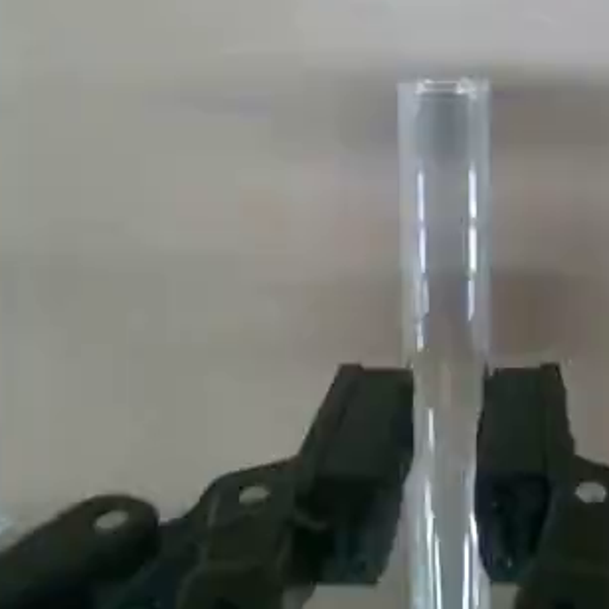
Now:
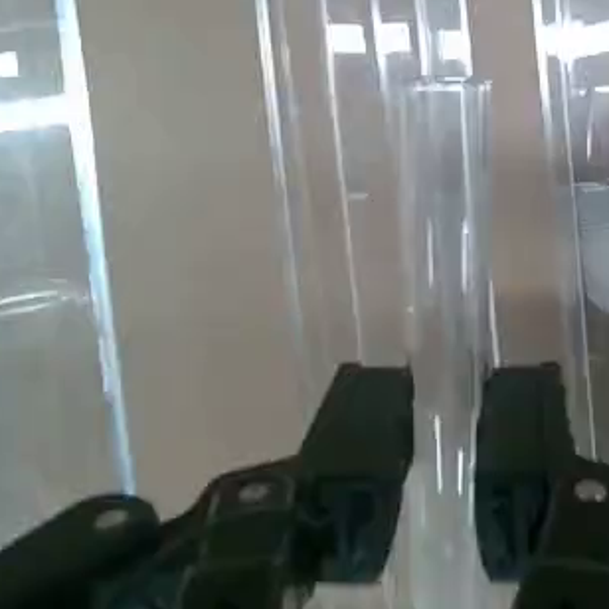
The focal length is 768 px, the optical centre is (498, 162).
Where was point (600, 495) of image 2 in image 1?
on the gripper
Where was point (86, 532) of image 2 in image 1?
on the gripper
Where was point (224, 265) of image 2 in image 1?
out of view
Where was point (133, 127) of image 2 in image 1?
out of view
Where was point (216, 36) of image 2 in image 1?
out of view
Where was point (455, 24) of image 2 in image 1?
out of view
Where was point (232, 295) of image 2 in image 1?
out of view
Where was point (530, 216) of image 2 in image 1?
out of view
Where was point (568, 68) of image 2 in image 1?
out of view
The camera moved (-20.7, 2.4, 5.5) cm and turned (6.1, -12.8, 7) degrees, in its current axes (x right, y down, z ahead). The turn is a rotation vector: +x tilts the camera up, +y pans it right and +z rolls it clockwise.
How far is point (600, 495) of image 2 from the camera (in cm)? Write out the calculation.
In image 1: it moves with the camera, so can't triangulate
Depth ≈ 10.1 cm
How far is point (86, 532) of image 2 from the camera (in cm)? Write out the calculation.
In image 1: it moves with the camera, so can't triangulate
Depth ≈ 9.2 cm
